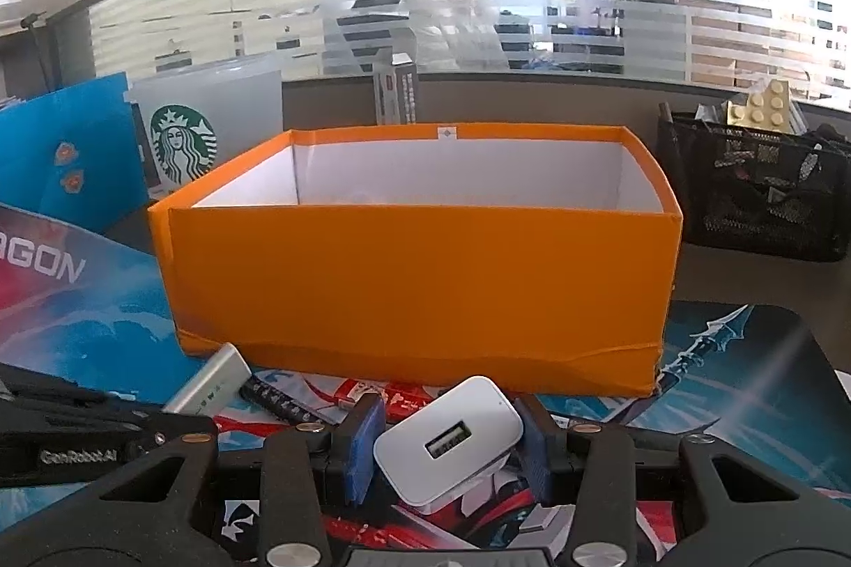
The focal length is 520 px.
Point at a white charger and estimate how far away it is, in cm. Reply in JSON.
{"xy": [449, 448], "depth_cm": 12.7}
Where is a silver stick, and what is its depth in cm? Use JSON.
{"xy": [212, 389], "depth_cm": 23.6}
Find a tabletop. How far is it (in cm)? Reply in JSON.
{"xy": [743, 283], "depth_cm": 36.7}
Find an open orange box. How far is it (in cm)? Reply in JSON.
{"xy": [419, 276], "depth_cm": 24.5}
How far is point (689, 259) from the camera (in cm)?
40.6
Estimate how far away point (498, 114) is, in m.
0.548
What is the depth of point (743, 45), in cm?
42.8
